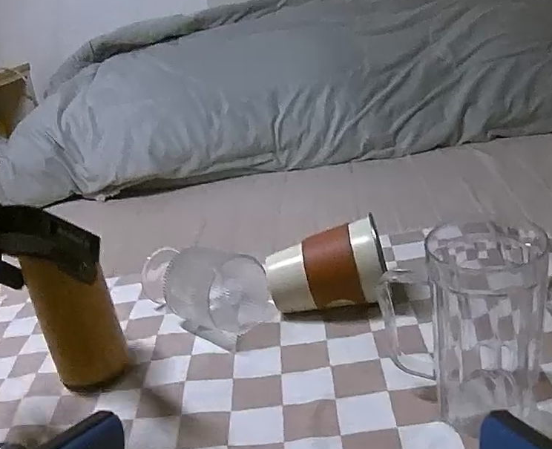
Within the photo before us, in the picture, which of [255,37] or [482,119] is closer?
[482,119]

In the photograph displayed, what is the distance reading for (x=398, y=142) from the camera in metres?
1.113

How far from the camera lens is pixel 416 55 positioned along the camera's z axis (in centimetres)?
117.7

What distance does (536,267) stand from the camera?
0.274m

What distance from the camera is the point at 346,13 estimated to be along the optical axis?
1291 mm

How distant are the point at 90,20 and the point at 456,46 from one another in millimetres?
968

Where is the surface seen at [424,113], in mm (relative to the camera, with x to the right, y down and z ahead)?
(308, -238, 1119)

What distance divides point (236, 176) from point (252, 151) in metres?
0.065

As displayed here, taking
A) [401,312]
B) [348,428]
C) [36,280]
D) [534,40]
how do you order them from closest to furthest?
[348,428] < [36,280] < [401,312] < [534,40]

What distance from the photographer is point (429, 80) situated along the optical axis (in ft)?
3.739

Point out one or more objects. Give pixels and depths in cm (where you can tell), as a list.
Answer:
- clear pitcher (487, 320)
- ribbed clear glass (210, 295)
- brown sleeve (329, 272): 46.0 cm
- checkered cloth (294, 431): 35.9 cm
- grey duvet (369, 82): 114.1 cm

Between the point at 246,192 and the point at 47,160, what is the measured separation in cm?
45.4

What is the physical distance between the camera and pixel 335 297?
46.6cm

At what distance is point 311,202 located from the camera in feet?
3.114

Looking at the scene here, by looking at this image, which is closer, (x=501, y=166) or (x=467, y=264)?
(x=467, y=264)

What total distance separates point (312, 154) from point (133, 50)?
0.572m

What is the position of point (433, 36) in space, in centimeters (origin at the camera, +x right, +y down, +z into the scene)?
(36.1, -44.5, 120.3)

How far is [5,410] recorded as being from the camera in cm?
42.9
